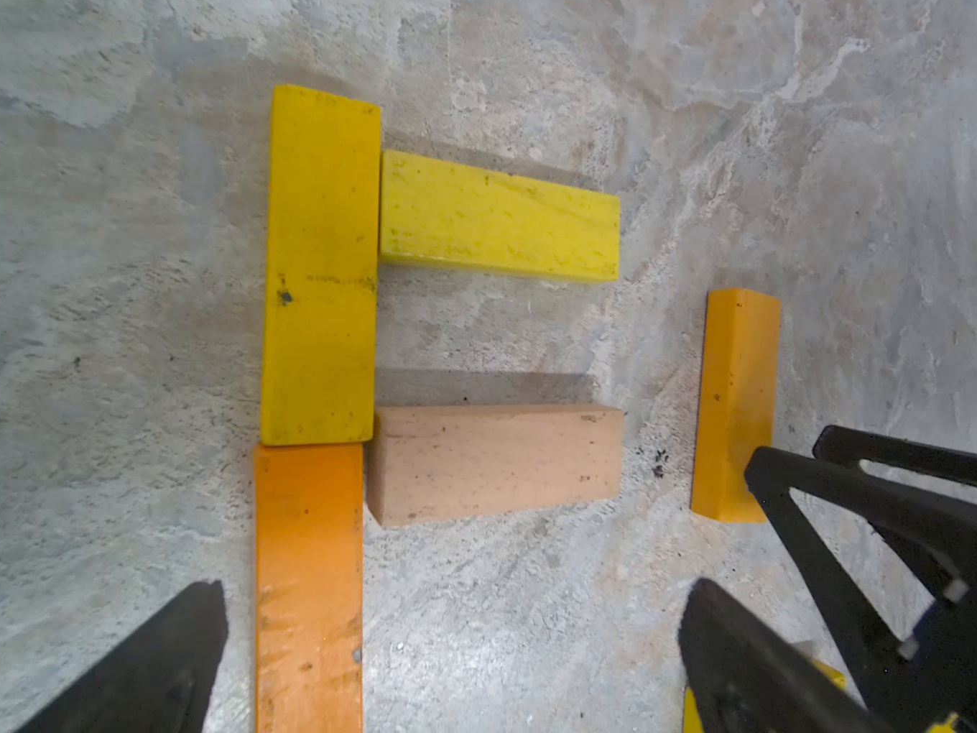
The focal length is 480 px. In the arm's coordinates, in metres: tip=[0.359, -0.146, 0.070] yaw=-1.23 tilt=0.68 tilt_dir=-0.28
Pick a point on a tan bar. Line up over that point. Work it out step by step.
Tan bar: pixel (496, 464)
Spot straight below the gripper: (386, 528)
Gap right in the image ≈ 0.033 m
Gap up in the image ≈ 0.014 m
Image right, in the arm's axes = (cos(yaw), sin(yaw)) = (cos(-1.23), sin(-1.23)) = (0.334, -0.942)
Image up, in the arm's axes = (-sin(yaw), cos(yaw)) = (0.942, 0.334)
Move = gap right · image right + gap up · image up = 0.033 · (0.334, -0.942) + 0.014 · (0.942, 0.334) = (0.024, -0.026) m
New position = tip + move = (0.359, -0.146) + (0.024, -0.026) = (0.383, -0.172) m
Distance to move = √(0.024² + (-0.026)²) = 0.035 m
Lined up already (within 0.02 m)? 0.035 ≥ 0.02, so no
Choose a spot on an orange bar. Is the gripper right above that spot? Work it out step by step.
Orange bar: pixel (309, 588)
Spot straight below the gripper: (386, 528)
Gap right in the image ≈ -0.020 m
Gap up in the image ≈ -0.012 m
Image right, in the arm's axes = (cos(yaw), sin(yaw)) = (cos(-1.23), sin(-1.23)) = (0.334, -0.942)
Image up, in the arm's axes = (-sin(yaw), cos(yaw)) = (0.942, 0.334)
Move = gap right · image right + gap up · image up = -0.020 · (0.334, -0.942) + (-0.012) · (0.942, 0.334) = (-0.018, 0.015) m
New position = tip + move = (0.359, -0.146) + (-0.018, 0.015) = (0.341, -0.131) m
Distance to move = √((-0.018)² + 0.015²) = 0.023 m
Lined up (within 0.02 m)? 0.023 ≥ 0.02, so no
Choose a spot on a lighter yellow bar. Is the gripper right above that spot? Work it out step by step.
Lighter yellow bar: pixel (499, 218)
Spot straight below the gripper: (386, 528)
Gap right in the image ≈ 0.035 m
Gap up in the image ≈ 0.085 m
Image right, in the arm's axes = (cos(yaw), sin(yaw)) = (cos(-1.23), sin(-1.23)) = (0.334, -0.942)
Image up, in the arm's axes = (-sin(yaw), cos(yaw)) = (0.942, 0.334)
Move = gap right · image right + gap up · image up = 0.035 · (0.334, -0.942) + 0.085 · (0.942, 0.334) = (0.092, -0.005) m
New position = tip + move = (0.359, -0.146) + (0.092, -0.005) = (0.451, -0.151) m
Distance to move = √(0.092² + (-0.005)²) = 0.092 m
Lined up (within 0.02 m)? 0.092 ≥ 0.02, so no
